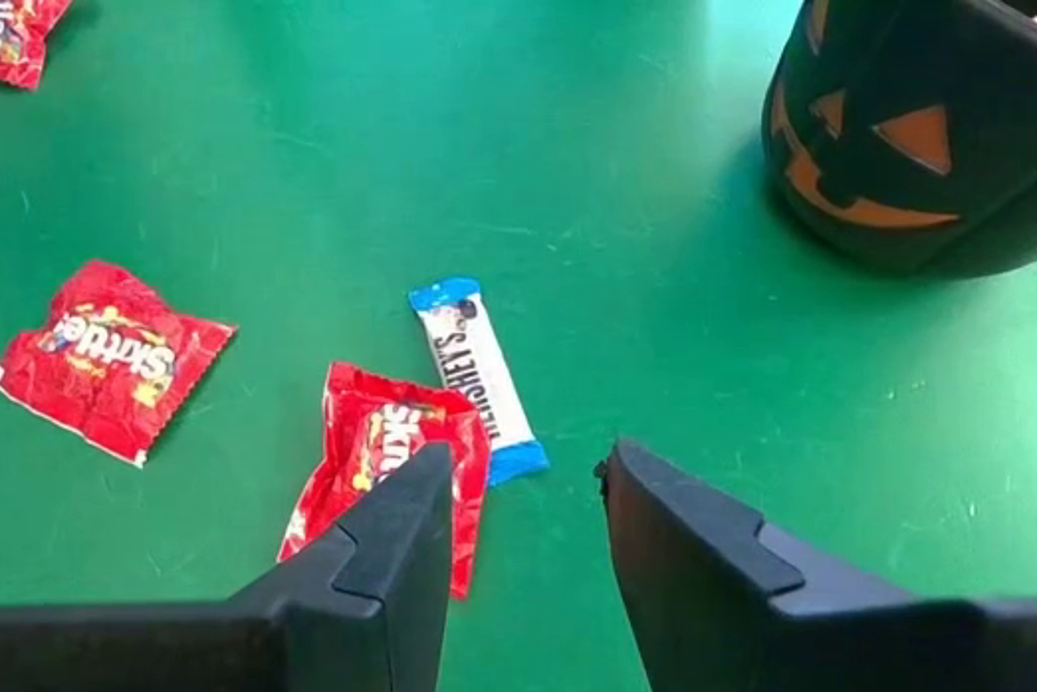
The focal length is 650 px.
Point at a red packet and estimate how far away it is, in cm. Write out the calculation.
Pixel: (104, 369)
Edge pixels: (67, 428), (148, 287)
Apparent span = sqrt((148 - 67)^2 + (428 - 287)^2) = 163 px
Real span: about 6.9 cm
Distance from the camera = focal length * real span / apparent span = 650 * 6.9 / 163 = 27.5 cm
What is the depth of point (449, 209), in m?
0.319
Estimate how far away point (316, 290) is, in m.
0.297
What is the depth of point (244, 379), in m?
0.277
